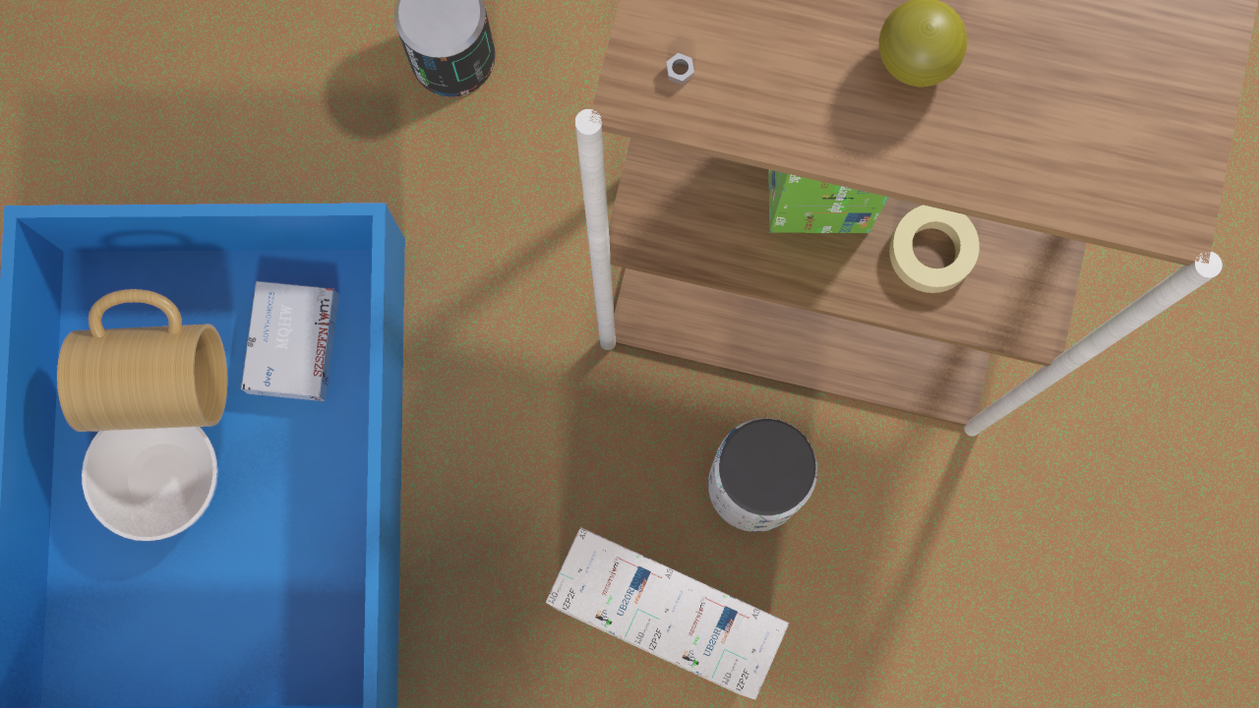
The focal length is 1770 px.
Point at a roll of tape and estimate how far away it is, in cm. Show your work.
Position in the image: (922, 272)
Endpoints: (891, 241), (976, 260)
Apparent span = √((976 - 891)² + (260 - 241)²) = 87 px
Physical span ≈ 5.7 cm
Depth = focal length × physical span / apparent span = 1770 × 5.7 / 87 = 116.0 cm
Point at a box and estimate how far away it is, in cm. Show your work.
Position in the image: (290, 341)
Endpoints: (282, 396), (297, 285)
Apparent span = √((297 - 282)² + (396 - 285)²) = 112 px
Physical span ≈ 9.4 cm
Depth = focal length × physical span / apparent span = 1770 × 9.4 / 112 = 148.6 cm
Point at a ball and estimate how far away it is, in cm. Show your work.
Position in the image: (923, 42)
Endpoints: (878, 43), (967, 43)
Apparent span = 967 - 878 = 89 px
Physical span ≈ 4.2 cm
Depth = focal length × physical span / apparent span = 1770 × 4.2 / 89 = 83.5 cm
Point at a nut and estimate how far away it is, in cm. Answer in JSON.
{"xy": [680, 60], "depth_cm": 88.2}
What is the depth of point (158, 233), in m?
1.443
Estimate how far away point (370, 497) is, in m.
1.350
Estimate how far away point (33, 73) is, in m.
1.535
